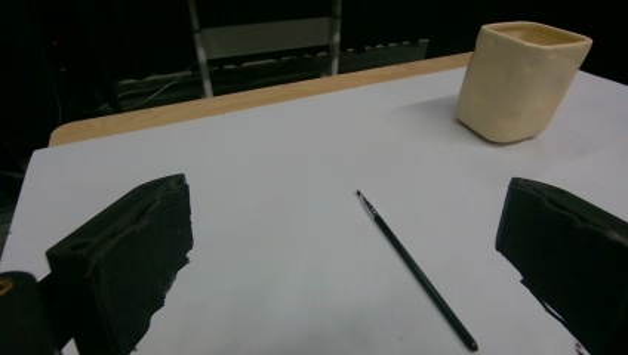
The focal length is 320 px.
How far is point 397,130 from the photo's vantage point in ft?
1.254

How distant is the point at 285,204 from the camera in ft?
0.916

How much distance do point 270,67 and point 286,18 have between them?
32.3 centimetres

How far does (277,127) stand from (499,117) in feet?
0.801

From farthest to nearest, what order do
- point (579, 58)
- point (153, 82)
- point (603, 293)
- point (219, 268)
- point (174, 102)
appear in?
point (153, 82) → point (174, 102) → point (579, 58) → point (219, 268) → point (603, 293)

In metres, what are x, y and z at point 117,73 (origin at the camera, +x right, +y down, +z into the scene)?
(-1.166, -0.623, 1.895)

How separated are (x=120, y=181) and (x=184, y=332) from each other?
0.563ft

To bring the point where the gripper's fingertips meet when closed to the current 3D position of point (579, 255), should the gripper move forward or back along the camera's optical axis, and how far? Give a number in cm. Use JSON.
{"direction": "back", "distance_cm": 4.8}

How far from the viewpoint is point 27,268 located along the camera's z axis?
22.3 cm

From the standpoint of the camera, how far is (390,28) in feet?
8.043

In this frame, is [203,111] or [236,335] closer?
[236,335]

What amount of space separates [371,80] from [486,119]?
0.788ft

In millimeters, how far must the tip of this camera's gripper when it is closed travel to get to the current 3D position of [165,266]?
60

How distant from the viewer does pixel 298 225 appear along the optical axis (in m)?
0.260

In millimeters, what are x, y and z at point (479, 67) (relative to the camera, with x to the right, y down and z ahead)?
(179, -120, 347)

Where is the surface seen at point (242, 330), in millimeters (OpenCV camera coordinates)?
(-43, 92, 193)

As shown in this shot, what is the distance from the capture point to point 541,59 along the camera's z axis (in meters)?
0.296

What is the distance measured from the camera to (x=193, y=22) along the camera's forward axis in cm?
146.1

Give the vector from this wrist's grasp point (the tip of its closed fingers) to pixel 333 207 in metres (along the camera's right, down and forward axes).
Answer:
(0.007, 0.018, 0.164)

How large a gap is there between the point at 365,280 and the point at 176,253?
16.8 centimetres

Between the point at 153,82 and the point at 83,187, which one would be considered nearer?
the point at 83,187

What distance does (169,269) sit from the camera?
7.7cm

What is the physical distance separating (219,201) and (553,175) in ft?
1.075

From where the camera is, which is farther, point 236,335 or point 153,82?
point 153,82

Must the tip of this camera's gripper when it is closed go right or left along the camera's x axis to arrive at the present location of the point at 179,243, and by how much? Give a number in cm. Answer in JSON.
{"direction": "left", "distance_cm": 4.4}

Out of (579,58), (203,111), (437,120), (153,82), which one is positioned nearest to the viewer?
(579,58)

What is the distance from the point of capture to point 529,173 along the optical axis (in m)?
0.324
